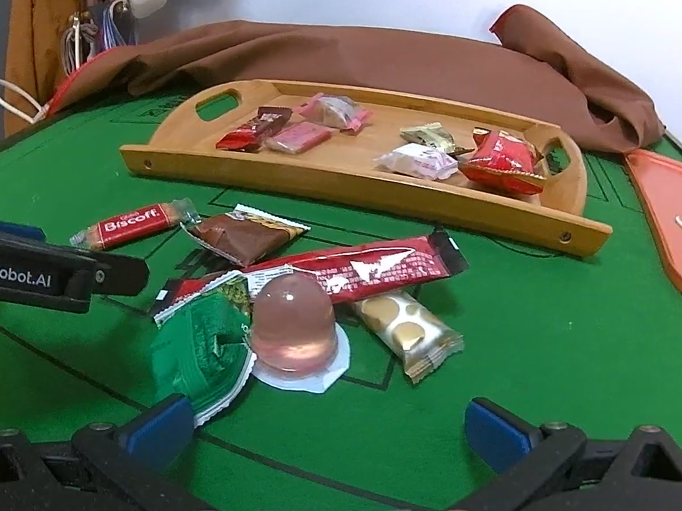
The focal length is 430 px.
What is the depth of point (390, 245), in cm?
20.9
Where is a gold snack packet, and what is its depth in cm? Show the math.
Pixel: (408, 329)
Opposite edges: (384, 294), (441, 363)
Size in the image = sqrt((441 - 384)**2 + (363 - 294)**2) = 89 px
Physical size ~ 4.1 cm
Distance from the camera = focal length * physical size / size in the image = 430 * 4.1 / 89 = 19.8 cm
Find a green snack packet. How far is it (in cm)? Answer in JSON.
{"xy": [202, 358], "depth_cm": 15.6}
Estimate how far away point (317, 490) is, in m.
0.140
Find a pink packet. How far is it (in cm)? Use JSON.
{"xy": [338, 112], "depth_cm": 37.8}
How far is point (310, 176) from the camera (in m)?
0.286
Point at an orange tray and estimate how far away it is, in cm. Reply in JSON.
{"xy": [659, 191], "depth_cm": 36.6}
